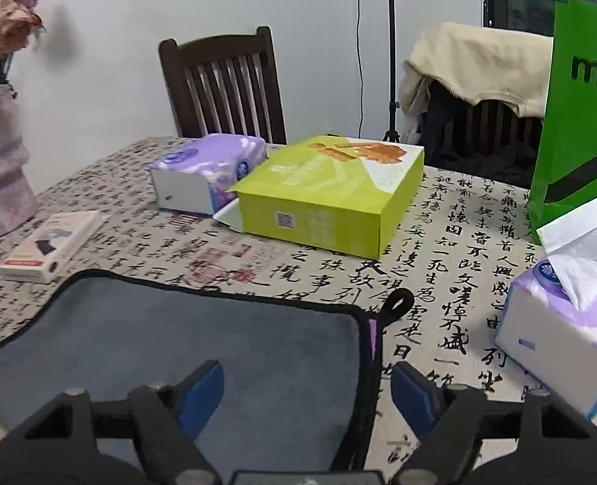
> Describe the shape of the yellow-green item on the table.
It is a rectangular box shape.
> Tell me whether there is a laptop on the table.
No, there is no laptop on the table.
> Is the spot located at (578, 309) at less than 410 millimetres from the camera? Return a boolean.
true
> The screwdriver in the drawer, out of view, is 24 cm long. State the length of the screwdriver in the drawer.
The screwdriver in the drawer is 24 cm long.
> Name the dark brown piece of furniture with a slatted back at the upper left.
It is a wooden chair.
